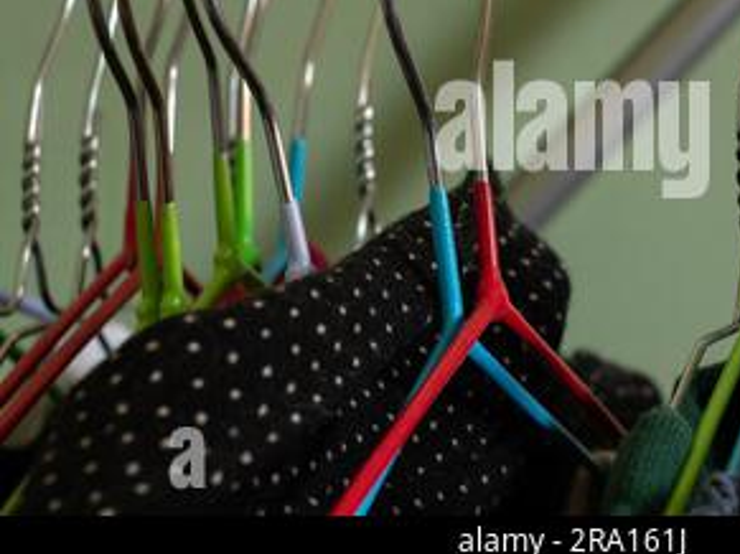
- camera to the hanging clothing @ (311, 395) distance pls
(in cm) Roughly is fine.
- Looks like 58 cm.
- Tell me if the point at (479, 374) is beyond 150 cm from the camera.
- no
- Is the separation between the point at (136, 430) and the camera under 25 cm?
- no
- What's the spatial distance between the point at (136, 430) and the hanging clothing @ (311, 395) in cm? Roughly is fine.
- Close to 5 cm.
- Need depth of the point at (296, 448) from the camera. (in cm) Roughly is fine.
- The camera is 57 cm from the point at (296, 448).
- What's the distance to the point at (191, 407) from the camera position in cm? Roughly is fine.
- 55 cm, roughly.
- Please estimate how far the point at (296, 448) lies from the point at (479, 374). (in cm) Roughly is fine.
- Best guess: 8 cm.
